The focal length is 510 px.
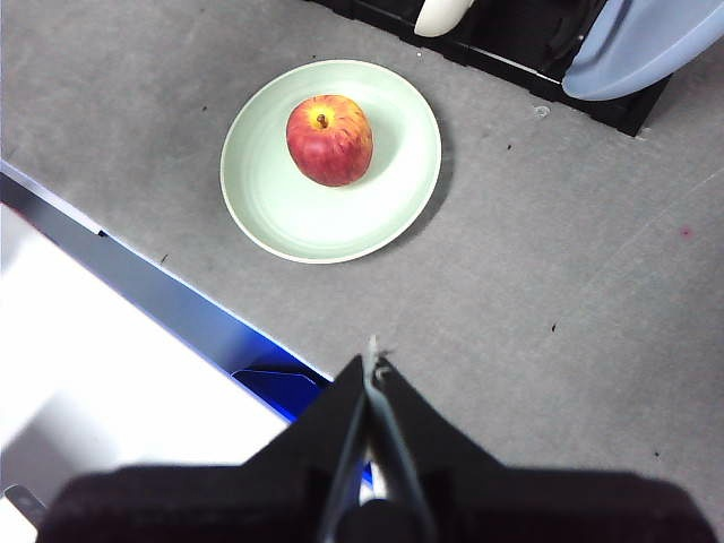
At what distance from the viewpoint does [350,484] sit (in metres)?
0.100

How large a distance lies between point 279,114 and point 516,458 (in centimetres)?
36.4

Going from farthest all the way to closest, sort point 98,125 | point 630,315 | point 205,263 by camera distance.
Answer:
point 98,125 > point 205,263 > point 630,315

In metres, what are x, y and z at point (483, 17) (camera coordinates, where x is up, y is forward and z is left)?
(0.235, 0.476, -0.105)

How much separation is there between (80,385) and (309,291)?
20.8 centimetres

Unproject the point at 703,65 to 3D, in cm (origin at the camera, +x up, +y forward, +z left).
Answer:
(18.1, 45.1, -29.3)

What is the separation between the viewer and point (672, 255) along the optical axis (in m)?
0.409

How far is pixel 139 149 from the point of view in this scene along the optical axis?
0.510 metres

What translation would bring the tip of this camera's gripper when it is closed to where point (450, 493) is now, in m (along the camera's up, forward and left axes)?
(0.000, -0.075, -0.009)

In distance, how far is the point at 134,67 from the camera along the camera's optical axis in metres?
0.540

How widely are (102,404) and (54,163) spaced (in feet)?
0.840

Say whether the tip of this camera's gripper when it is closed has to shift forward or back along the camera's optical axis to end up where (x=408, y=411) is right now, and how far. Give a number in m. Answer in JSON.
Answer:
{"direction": "back", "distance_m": 0.036}

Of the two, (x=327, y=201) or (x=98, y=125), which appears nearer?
(x=327, y=201)

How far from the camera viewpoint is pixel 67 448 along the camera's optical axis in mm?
420

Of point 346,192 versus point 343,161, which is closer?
point 343,161

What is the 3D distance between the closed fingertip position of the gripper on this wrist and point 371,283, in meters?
0.306

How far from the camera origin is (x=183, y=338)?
447mm

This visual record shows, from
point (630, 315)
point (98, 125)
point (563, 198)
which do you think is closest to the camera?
point (630, 315)

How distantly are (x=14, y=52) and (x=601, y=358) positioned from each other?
681 millimetres

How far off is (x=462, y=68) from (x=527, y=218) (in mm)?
164

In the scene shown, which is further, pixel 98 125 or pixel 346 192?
pixel 98 125

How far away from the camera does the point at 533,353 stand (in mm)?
404

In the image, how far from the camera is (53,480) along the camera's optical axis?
0.414 m

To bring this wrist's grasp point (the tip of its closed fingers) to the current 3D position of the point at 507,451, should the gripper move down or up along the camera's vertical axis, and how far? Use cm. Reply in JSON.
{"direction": "down", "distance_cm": 11.2}

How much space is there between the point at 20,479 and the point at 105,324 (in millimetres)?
139

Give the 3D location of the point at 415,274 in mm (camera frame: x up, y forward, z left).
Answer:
(-4, 436, -38)

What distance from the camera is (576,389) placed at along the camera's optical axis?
1.285 ft
